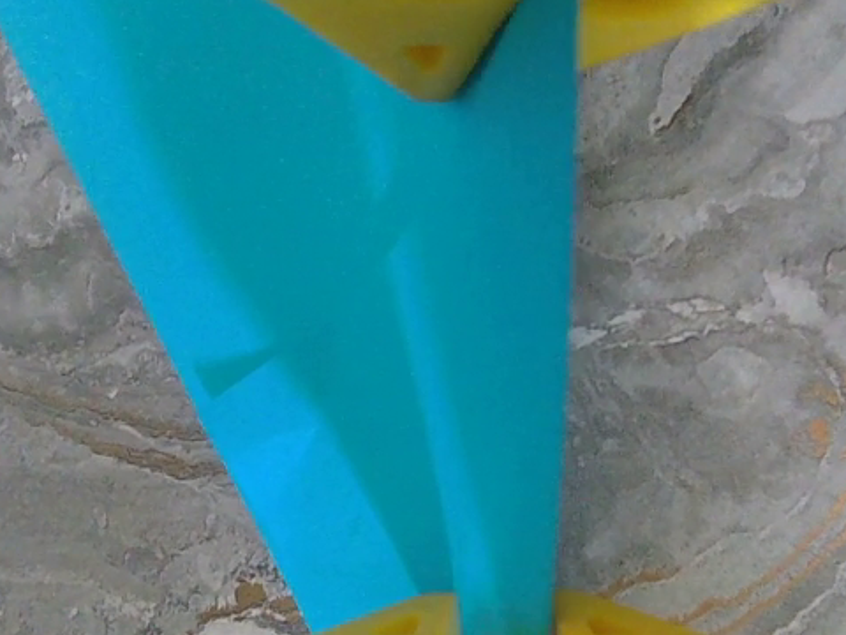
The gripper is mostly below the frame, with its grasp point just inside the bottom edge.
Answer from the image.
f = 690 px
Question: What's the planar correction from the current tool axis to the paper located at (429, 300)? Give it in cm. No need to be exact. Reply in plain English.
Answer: The in-plane displacement from the gripper axis to the paper located at (429, 300) amounts to 1 centimeter left and 4 centimeters up.

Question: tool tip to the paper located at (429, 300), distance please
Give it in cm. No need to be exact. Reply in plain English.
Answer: The fingertips are 5 centimeters from the paper located at (429, 300).

